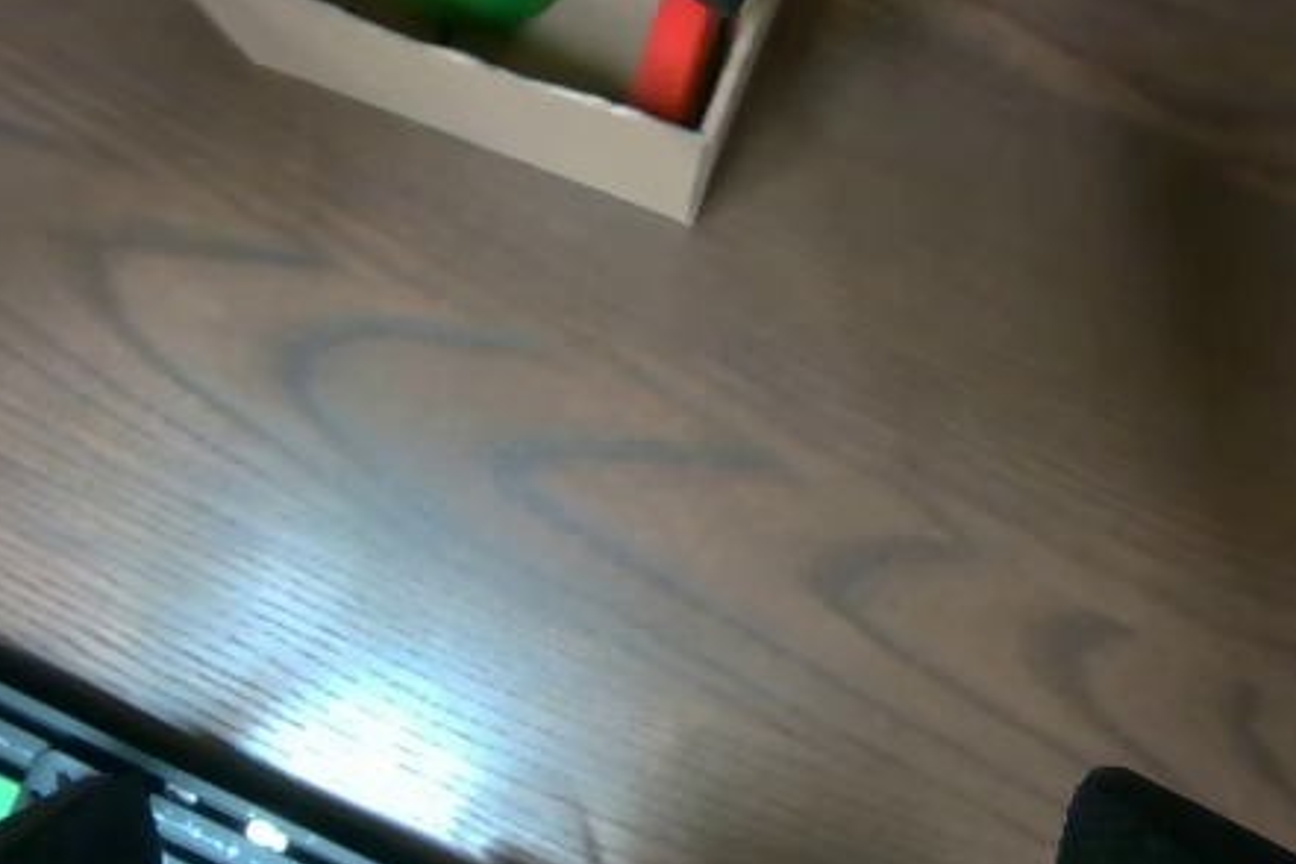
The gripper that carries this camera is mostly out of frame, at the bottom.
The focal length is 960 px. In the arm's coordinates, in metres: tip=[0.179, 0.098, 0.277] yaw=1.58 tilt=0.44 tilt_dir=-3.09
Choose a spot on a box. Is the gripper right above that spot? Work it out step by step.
Box: at (321, 30)
Spot straight below the gripper: (620, 589)
Offset right in the image ~ -0.099 m
Offset up in the image ~ 0.189 m
Image right, in the arm's axes = (cos(yaw), sin(yaw)) = (cos(1.58), sin(1.58)) = (-0.009, 1.000)
Image up, in the arm's axes = (-sin(yaw), cos(yaw)) = (-1.000, -0.009)
Move = offset right * image right + offset up * image up = -0.099 * (-0.009, 1.000) + 0.189 * (-1.000, -0.009) = (-0.188, -0.101) m
Target = tip + move = (0.179, 0.098) + (-0.188, -0.101) = (-0.009, -0.003) m
Distance to move = sqrt((-0.188)**2 + (-0.101)**2) = 0.213 m
Lined up (within 0.02 m)? 0.213 >= 0.02, so no
